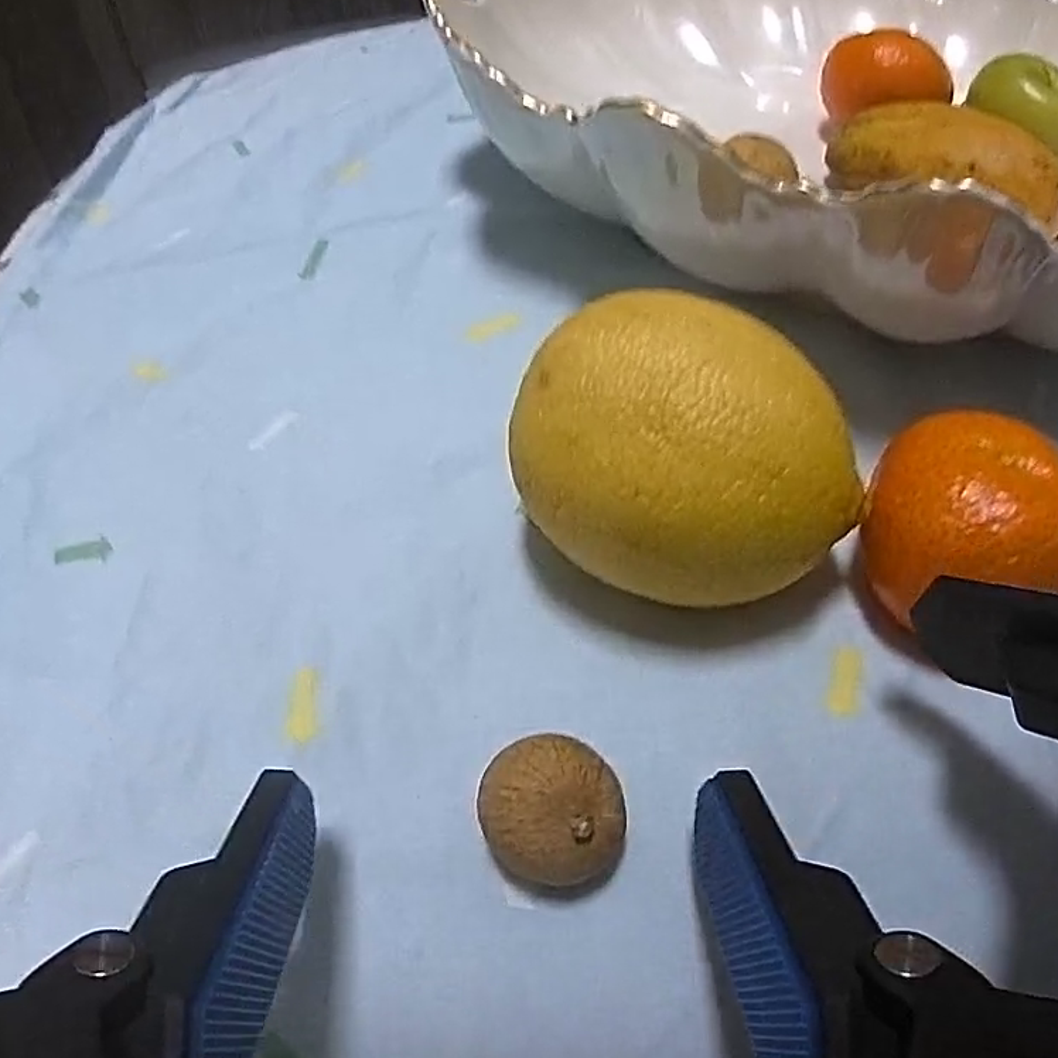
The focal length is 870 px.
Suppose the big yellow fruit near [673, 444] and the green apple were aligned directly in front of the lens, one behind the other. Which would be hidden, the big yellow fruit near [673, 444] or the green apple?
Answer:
The green apple.
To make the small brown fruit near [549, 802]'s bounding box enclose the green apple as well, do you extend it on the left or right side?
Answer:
Right.
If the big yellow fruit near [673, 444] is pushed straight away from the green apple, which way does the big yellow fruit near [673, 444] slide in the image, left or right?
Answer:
Left.
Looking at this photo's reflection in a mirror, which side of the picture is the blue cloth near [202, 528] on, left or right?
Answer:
Right.
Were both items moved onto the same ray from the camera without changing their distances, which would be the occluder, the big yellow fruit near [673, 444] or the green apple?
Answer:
The big yellow fruit.
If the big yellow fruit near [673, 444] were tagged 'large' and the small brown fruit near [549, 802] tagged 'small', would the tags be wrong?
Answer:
No.
